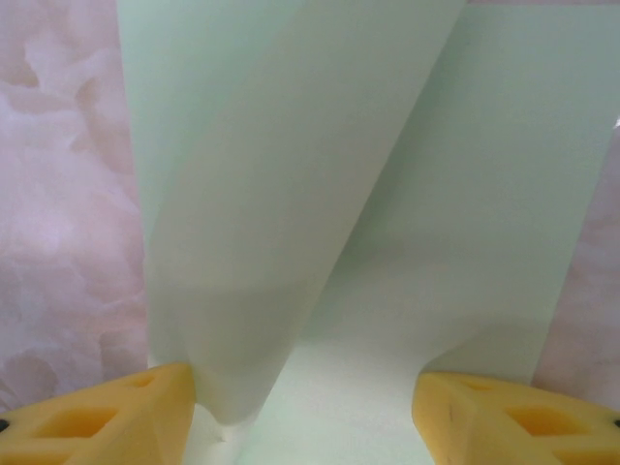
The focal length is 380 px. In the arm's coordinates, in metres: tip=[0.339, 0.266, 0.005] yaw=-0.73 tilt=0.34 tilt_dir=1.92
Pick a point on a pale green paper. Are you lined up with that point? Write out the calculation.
Pale green paper: at (455, 261)
Going straight down, the gripper lands at: (313, 380)
Offset right in the picture ~ 0.030 m
Offset up in the picture ~ 0.034 m
Picture right, in the arm's axes = (cos(yaw), sin(yaw)) = (cos(-0.73), sin(-0.73)) = (0.745, -0.667)
Picture up, in the arm's axes = (-sin(yaw), cos(yaw)) = (0.667, 0.745)
Move = offset right * picture right + offset up * picture up = 0.030 * (0.745, -0.667) + 0.034 * (0.667, 0.745) = (0.045, 0.005) m
Target = tip + move = (0.339, 0.266) + (0.045, 0.005) = (0.384, 0.271) m
Length of the move = sqrt(0.045**2 + 0.005**2) = 0.045 m
Lined up (within 0.02 m)? 0.045 >= 0.02, so no
